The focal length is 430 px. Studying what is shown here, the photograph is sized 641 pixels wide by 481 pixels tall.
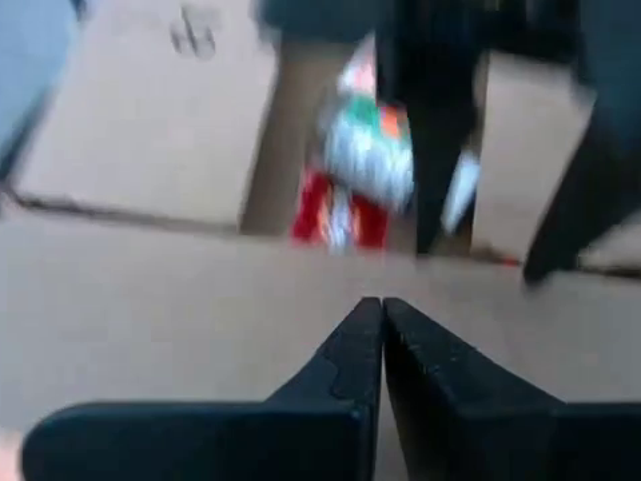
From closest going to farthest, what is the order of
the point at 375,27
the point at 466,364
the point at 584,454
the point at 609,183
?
1. the point at 584,454
2. the point at 466,364
3. the point at 375,27
4. the point at 609,183

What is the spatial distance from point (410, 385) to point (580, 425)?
47 millimetres

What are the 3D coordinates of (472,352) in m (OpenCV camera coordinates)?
(0.026, 0.019, 0.072)

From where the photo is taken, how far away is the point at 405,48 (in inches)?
4.35

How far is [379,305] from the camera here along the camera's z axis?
0.330ft

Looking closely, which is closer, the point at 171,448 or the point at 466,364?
the point at 171,448

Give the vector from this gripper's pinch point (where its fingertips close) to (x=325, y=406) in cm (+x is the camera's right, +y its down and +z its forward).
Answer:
(-1.6, -0.7, -7.4)

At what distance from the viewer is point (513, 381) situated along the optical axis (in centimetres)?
6.2

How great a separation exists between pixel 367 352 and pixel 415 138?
79 mm

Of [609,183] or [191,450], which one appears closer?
[191,450]

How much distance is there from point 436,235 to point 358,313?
2.91 inches

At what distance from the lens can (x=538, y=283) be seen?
0.16m

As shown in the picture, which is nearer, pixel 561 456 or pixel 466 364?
pixel 561 456

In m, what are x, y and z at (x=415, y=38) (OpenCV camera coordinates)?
(0.025, -0.052, 0.110)

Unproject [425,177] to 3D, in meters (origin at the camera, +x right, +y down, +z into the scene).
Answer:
(0.034, -0.021, 0.140)

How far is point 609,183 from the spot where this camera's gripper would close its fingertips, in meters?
0.09

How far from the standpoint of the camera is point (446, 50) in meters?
0.11

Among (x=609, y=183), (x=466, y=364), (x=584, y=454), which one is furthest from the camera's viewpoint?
(x=609, y=183)

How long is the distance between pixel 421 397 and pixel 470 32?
0.301 ft

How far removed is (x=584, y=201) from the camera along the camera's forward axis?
0.14 meters

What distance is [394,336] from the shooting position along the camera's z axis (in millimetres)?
88

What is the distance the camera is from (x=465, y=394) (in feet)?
0.19

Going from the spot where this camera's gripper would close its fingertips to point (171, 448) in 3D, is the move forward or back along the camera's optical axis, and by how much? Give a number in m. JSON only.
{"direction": "back", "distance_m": 0.073}

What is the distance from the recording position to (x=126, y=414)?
0.114ft

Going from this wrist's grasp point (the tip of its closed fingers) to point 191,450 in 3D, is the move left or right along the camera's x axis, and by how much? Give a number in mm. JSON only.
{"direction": "left", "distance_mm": 27}

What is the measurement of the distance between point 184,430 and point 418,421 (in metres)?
0.05
